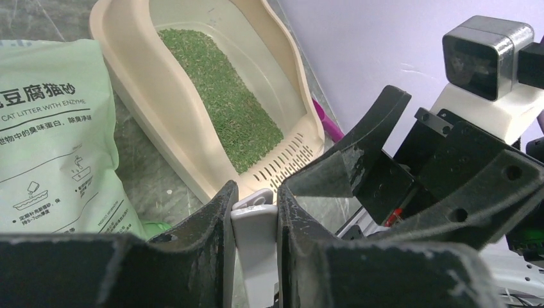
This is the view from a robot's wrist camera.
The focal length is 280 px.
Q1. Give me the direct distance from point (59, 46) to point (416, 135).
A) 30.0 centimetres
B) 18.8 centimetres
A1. A

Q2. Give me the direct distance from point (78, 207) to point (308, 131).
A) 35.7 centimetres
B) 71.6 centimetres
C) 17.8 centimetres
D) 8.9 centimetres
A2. A

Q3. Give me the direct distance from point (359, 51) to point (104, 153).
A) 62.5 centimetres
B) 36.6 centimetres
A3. A

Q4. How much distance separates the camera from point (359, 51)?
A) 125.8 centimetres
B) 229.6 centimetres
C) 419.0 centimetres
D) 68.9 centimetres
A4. D

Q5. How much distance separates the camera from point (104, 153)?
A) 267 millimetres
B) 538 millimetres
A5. A

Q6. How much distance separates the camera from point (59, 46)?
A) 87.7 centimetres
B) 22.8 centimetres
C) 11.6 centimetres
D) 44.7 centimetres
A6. B

